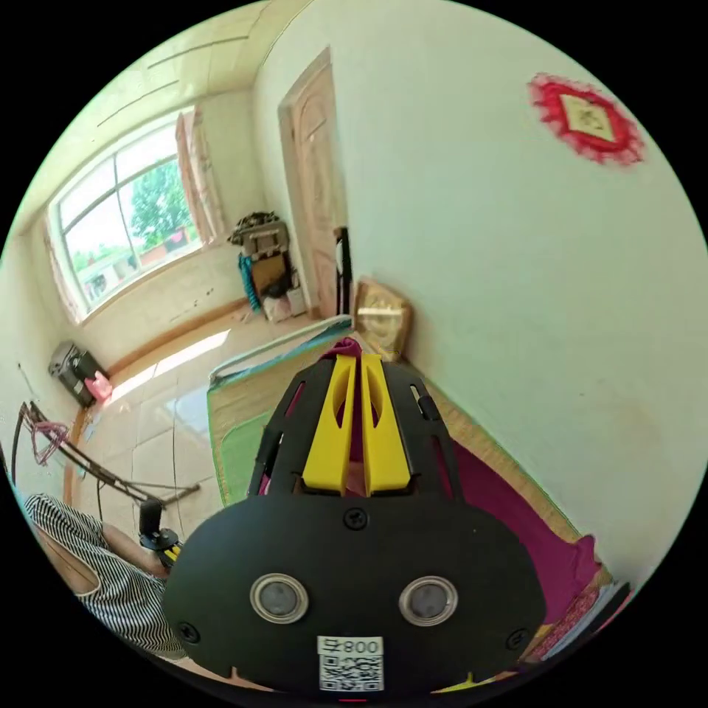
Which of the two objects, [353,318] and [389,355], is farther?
[353,318]

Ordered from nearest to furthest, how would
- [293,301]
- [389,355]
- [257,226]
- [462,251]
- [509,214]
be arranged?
[509,214] → [462,251] → [389,355] → [257,226] → [293,301]

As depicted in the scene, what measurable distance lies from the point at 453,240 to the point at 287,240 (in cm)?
178.8

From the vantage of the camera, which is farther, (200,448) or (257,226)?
(257,226)

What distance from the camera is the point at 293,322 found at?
2188 mm

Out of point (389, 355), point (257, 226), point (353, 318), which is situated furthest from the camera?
point (257, 226)

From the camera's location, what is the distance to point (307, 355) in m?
1.076

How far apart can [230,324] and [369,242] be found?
2258 mm

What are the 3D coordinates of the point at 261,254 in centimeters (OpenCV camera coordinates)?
(-91.4, -100.5, 172.0)

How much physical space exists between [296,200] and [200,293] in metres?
1.843

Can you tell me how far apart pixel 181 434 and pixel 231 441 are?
3.920 feet

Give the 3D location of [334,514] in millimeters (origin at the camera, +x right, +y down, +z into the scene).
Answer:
(-6, 40, 45)

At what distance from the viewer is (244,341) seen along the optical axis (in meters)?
2.072

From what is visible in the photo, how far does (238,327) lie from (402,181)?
2.369 meters

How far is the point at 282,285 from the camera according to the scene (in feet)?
6.807

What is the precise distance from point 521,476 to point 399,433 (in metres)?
0.846

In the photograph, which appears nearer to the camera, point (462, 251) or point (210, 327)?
point (462, 251)

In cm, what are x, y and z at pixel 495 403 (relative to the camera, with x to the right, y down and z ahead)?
(46.6, 14.5, 59.7)

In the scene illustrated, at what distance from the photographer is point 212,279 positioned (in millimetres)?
2213

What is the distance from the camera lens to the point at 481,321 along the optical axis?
0.539m

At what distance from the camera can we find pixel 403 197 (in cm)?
55.8

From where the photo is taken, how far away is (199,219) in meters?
1.643

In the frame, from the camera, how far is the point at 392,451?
0.067 metres
